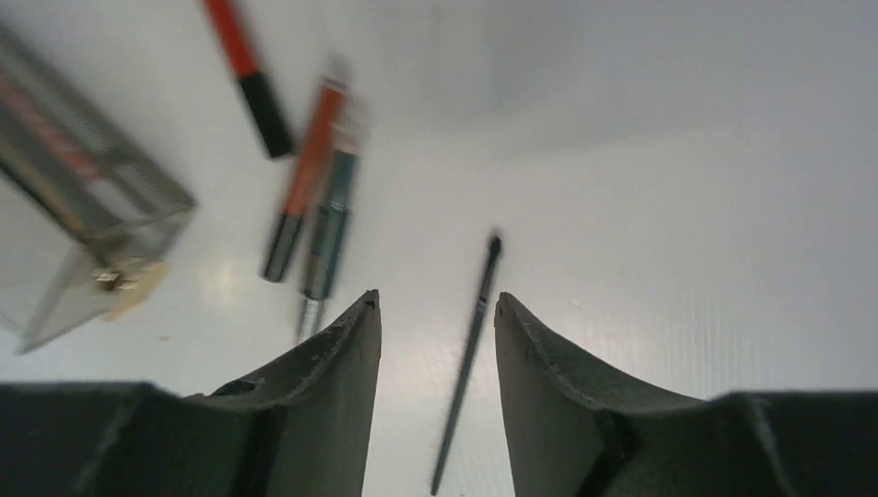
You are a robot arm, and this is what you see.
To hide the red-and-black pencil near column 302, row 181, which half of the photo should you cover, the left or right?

Left

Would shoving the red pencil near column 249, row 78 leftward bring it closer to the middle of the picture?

No

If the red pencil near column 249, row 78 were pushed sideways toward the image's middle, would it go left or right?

Right

